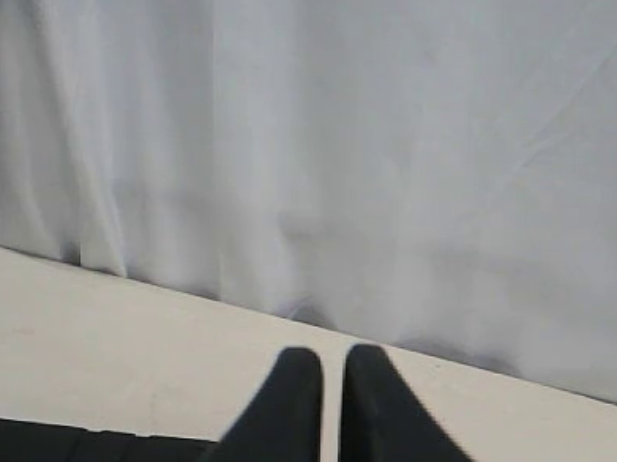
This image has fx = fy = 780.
<question>Give the 3D distance separating the surface at <568, 454> and the surface at <406, 16>.</question>
<answer>Measured point to point, the surface at <568, 454> and the surface at <406, 16> are 38.6 cm apart.</answer>
<question>Give the 3D distance separating the surface at <553, 305> and the surface at <602, 311>.</question>
<answer>Measured point to point, the surface at <553, 305> and the surface at <602, 311> are 4.0 cm apart.</answer>
<question>Give the 3D distance separating the surface at <68, 371> and the surface at <158, 76>.</question>
<answer>Measured point to point, the surface at <68, 371> and the surface at <158, 76> are 29.5 cm apart.</answer>
